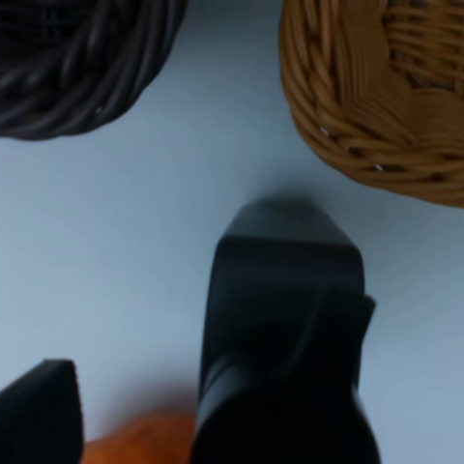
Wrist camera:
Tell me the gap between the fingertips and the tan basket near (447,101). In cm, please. The distance separating the tan basket from the fingertips is 13.0 cm.
